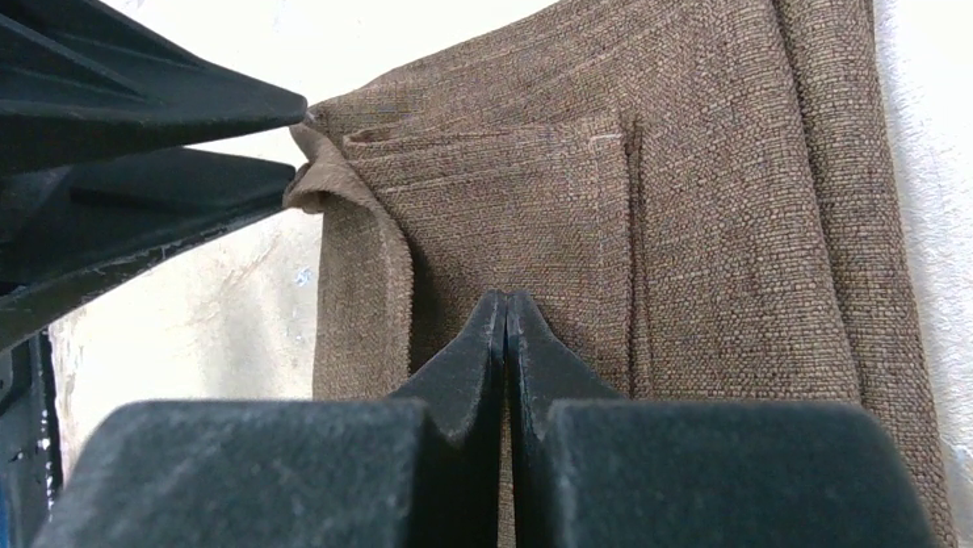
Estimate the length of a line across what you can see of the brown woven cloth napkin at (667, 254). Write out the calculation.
Actual size: about 15.2 cm
Edge pixels: (320, 302), (899, 222)
Apparent size = sqrt((899 - 320)^2 + (302 - 222)^2) = 585 px
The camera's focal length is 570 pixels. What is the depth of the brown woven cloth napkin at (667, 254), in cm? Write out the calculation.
Depth = focal length * actual size / apparent size = 570 * 15.2 / 585 = 14.8 cm
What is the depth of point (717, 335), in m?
0.119
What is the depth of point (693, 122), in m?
0.128
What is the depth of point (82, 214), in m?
0.141
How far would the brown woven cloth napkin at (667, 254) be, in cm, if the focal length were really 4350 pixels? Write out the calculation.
Depth = focal length * actual size / apparent size = 4350 * 15.2 / 585 = 113.0 cm
